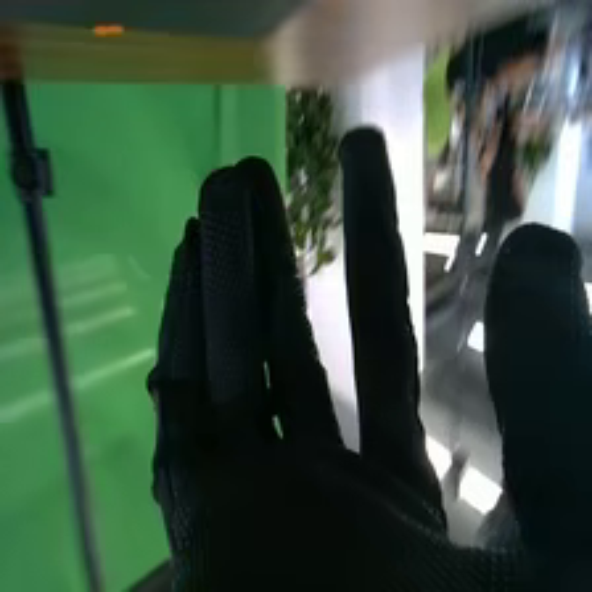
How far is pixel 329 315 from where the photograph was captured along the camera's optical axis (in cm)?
310.0

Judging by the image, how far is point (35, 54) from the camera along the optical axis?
0.26 meters

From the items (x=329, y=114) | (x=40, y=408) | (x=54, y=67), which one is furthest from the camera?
(x=329, y=114)

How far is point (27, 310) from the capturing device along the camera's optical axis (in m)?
0.91

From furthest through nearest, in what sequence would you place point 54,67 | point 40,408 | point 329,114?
point 329,114
point 40,408
point 54,67

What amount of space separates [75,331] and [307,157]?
196.3 cm

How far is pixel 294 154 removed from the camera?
2521 millimetres

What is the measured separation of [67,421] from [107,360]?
30.95 inches

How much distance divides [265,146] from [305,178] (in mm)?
1291

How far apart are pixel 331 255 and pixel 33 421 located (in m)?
2.31

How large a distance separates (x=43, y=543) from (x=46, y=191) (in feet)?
3.27

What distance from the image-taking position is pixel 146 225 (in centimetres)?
109.5

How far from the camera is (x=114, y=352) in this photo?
105.6 centimetres

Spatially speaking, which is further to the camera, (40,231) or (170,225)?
(170,225)

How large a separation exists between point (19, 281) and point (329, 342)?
2.60 metres

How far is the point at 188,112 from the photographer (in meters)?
1.17

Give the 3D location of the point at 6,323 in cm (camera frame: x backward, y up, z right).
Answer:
(-88.0, -5.0, -86.7)

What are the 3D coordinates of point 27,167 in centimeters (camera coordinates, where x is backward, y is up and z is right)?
(-31.7, 7.6, -29.0)

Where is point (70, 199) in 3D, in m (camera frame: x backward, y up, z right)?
(-0.943, 0.169, -0.730)

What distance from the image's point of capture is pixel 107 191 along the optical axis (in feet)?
3.30

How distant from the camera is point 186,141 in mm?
1168

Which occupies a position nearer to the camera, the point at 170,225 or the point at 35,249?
the point at 35,249

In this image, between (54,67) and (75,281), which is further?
(75,281)
